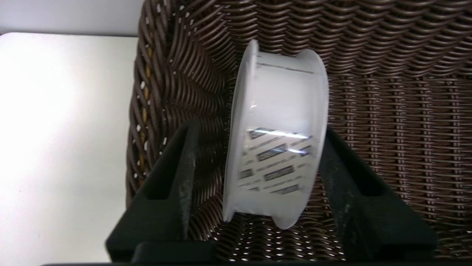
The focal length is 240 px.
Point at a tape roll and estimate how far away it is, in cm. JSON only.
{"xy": [279, 111], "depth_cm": 10.5}
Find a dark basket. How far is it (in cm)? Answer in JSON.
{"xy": [392, 44], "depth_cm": 17.8}
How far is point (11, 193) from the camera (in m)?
0.23
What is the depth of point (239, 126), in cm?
10.6
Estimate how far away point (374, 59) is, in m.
0.20
